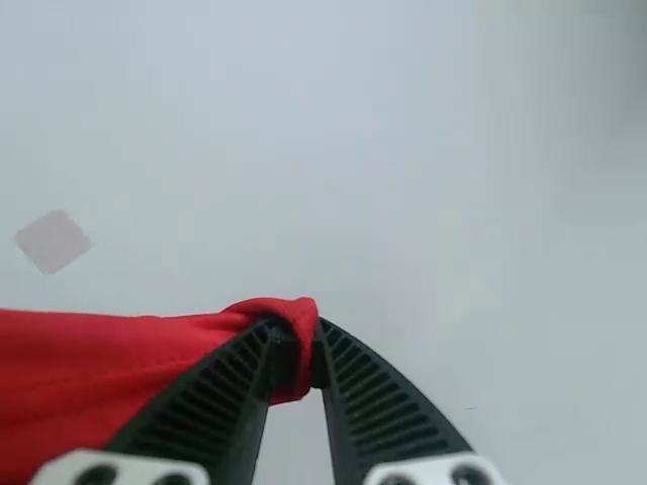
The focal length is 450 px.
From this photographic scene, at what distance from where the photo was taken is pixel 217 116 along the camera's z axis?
403 millimetres

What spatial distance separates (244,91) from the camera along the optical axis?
0.409 m

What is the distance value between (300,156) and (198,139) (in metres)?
0.090

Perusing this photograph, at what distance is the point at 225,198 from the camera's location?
39.8 cm

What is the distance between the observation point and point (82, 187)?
383mm

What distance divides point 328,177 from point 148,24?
20.6cm

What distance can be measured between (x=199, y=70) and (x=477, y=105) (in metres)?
0.260

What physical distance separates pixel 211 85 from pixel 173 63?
0.038 meters

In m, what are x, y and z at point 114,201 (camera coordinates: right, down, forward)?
(-0.185, -0.035, 0.386)

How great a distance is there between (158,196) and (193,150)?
0.050 meters

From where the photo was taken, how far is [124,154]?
389 mm

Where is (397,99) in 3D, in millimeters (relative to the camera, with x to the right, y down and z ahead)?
(60, -135, 429)

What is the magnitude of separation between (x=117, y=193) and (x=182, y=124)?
80 mm

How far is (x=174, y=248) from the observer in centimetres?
39.0

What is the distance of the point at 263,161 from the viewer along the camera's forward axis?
15.95 inches

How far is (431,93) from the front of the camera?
43.4cm

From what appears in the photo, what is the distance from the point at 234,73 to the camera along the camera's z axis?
409 mm

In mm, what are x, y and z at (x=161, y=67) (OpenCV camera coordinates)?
(-150, -154, 400)
